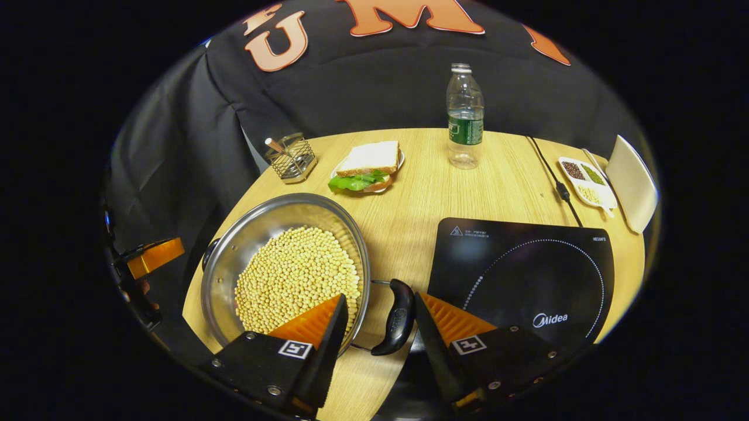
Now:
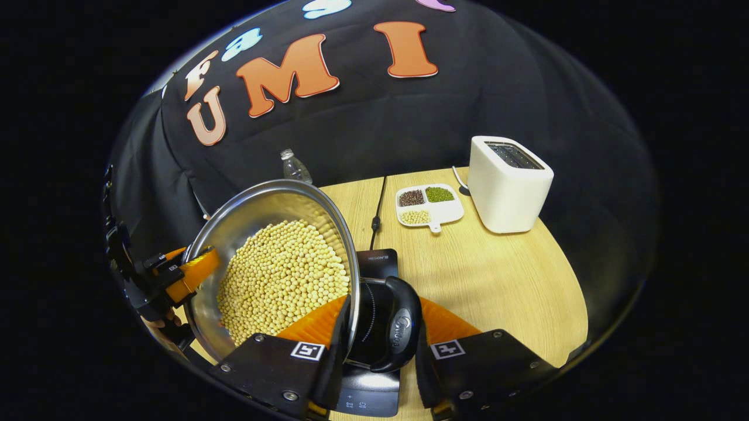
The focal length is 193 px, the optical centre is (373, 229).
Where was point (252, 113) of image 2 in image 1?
[356, 32]
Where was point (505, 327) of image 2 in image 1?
out of view
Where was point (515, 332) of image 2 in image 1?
out of view
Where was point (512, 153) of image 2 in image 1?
out of view
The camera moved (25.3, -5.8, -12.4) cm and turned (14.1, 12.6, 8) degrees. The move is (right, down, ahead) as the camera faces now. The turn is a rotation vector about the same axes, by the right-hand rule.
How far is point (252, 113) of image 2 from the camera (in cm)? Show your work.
Match in image 1: (356, 32)
Lens distortion: too large to triangulate
Depth ≈ 46.9 cm
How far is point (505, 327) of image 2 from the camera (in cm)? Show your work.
Match in image 1: out of view, so can't triangulate
Depth ≈ 22.2 cm
